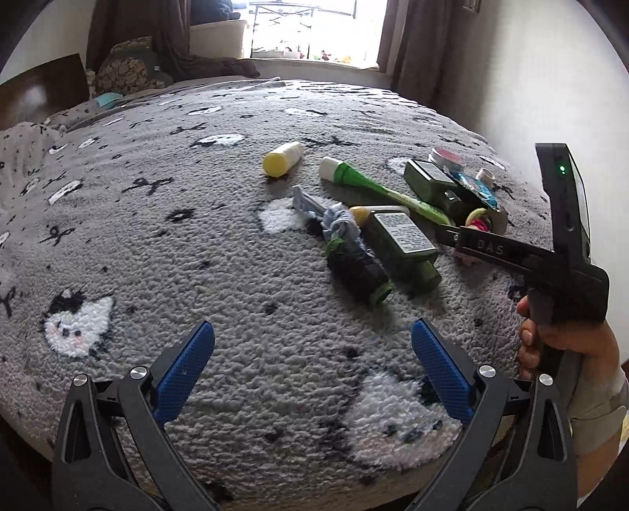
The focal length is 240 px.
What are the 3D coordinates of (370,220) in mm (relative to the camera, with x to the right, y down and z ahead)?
(49, -28, 208)

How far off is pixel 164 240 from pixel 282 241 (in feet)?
0.348

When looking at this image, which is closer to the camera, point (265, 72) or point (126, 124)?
point (126, 124)

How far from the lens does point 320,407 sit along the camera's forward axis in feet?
0.367

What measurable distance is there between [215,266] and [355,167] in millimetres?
227

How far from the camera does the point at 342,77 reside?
1.326 meters

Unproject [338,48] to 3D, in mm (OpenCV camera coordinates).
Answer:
(222, -1913, 1663)

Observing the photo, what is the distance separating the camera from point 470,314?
0.520ft

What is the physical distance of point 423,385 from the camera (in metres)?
0.121

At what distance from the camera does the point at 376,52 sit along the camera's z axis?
4.166 feet

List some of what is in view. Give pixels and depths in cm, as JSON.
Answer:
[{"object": "grey bed cover", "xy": [196, 244], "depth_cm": 18.5}]

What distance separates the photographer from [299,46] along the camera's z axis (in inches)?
59.94

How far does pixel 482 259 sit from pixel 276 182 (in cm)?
22.1

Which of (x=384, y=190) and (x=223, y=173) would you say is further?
(x=223, y=173)

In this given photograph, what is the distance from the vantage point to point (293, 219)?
8.67 inches

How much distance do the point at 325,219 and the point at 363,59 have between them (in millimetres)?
2036

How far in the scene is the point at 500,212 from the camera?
20.6 cm

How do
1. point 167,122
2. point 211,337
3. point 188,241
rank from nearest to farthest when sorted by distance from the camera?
point 211,337 → point 188,241 → point 167,122
